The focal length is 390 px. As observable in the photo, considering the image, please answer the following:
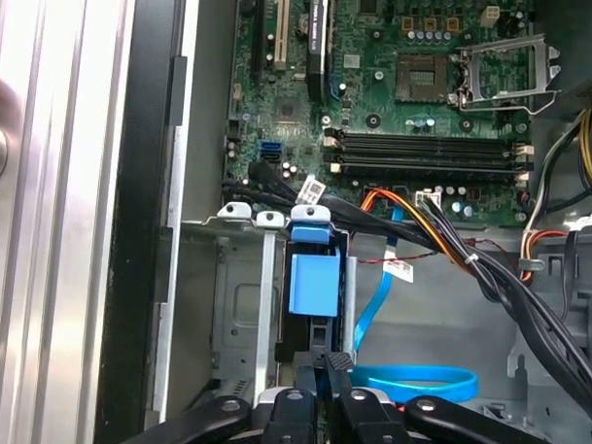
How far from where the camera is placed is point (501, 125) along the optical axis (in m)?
0.309

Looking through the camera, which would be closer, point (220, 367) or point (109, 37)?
point (220, 367)

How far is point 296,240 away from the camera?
0.551 ft

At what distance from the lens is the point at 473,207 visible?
304mm

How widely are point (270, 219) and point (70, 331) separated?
26.7 cm

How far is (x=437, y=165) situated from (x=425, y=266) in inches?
3.32

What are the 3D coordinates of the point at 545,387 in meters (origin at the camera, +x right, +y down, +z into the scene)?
(0.180, 0.119, 0.275)

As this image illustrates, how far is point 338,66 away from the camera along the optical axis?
1.058 ft

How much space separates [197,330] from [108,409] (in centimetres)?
12.1

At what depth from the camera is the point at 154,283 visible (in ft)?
0.521

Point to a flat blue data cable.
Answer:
(415,381)

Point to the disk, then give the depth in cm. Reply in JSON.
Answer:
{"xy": [311, 283], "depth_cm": 16.5}

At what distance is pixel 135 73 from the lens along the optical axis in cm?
16.4

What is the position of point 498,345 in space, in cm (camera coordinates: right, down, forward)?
(16.5, 10.1, 31.3)

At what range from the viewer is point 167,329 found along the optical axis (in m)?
0.162

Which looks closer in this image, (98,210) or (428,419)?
(428,419)

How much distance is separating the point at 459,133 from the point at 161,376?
277 mm

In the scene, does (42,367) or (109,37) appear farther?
(109,37)

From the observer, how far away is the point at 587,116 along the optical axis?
29.0 cm
